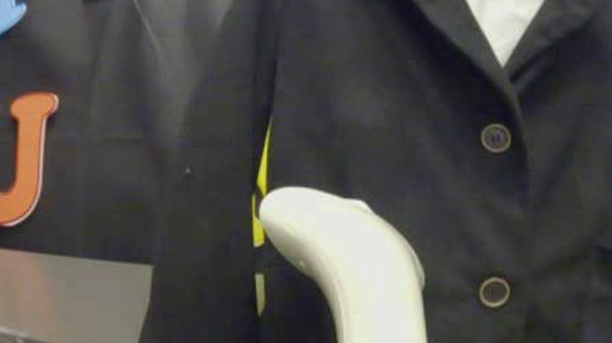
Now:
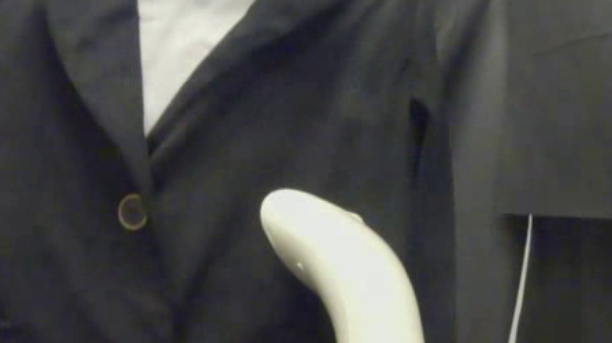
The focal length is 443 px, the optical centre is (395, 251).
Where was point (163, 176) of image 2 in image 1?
[525, 111]
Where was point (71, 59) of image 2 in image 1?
[427, 7]
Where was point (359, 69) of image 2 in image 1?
out of view
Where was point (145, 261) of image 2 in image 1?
[510, 177]
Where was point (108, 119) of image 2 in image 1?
[479, 61]
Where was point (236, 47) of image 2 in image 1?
[555, 25]
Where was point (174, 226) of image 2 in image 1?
[528, 154]
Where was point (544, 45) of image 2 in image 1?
out of view
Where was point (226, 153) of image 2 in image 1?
[557, 105]
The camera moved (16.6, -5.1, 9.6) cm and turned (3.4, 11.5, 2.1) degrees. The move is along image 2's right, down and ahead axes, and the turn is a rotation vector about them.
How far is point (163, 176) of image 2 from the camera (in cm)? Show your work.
Match in image 1: (525, 111)
Lens distortion: too large to triangulate
Depth ~ 24.3 cm
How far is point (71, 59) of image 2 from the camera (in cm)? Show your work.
Match in image 1: (427, 7)
Lens distortion: too large to triangulate
Depth ~ 20.1 cm
